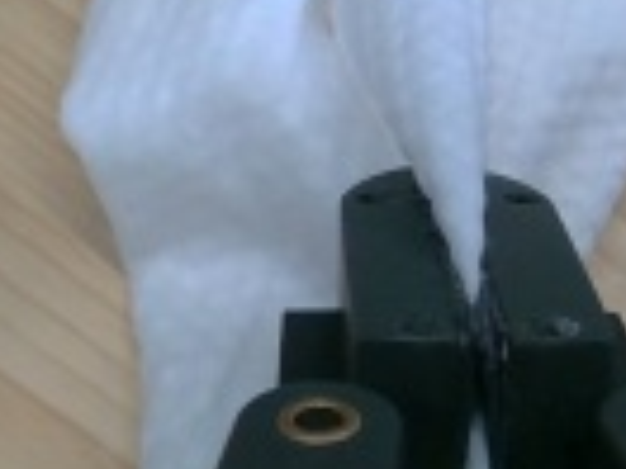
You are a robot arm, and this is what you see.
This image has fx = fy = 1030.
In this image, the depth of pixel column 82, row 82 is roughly 12.1 centimetres.
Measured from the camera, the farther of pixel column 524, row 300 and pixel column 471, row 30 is pixel column 471, row 30.
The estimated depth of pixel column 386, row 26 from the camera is 10.5 centimetres.
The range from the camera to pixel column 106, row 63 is 11.9 centimetres.
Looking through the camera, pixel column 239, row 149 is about 10.5 centimetres away.
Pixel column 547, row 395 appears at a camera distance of 7.5 centimetres.
